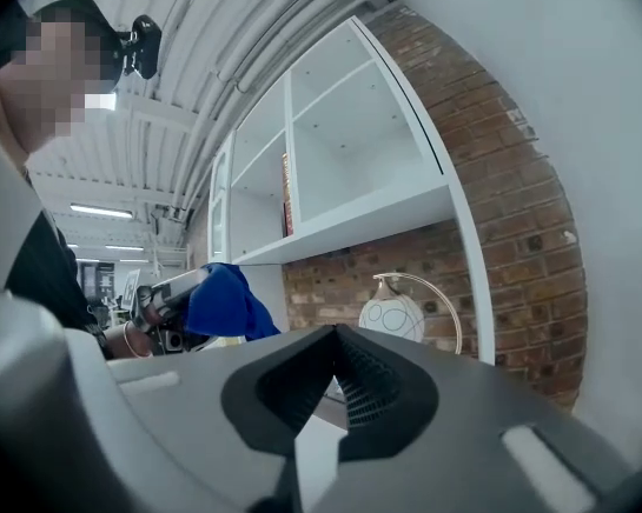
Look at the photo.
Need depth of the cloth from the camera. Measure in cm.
It's 21.9 centimeters away.
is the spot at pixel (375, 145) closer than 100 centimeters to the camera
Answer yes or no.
Yes
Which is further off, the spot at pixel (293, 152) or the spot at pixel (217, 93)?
The spot at pixel (217, 93) is the more distant one.
